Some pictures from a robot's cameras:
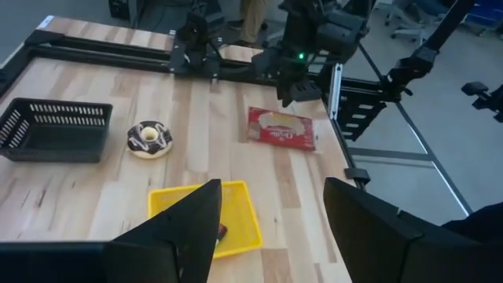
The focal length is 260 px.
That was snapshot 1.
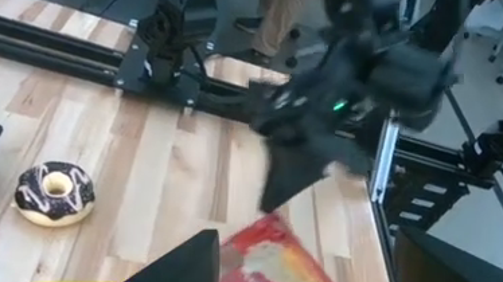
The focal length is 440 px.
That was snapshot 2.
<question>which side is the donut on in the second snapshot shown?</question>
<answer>left</answer>
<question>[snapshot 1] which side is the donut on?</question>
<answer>left</answer>
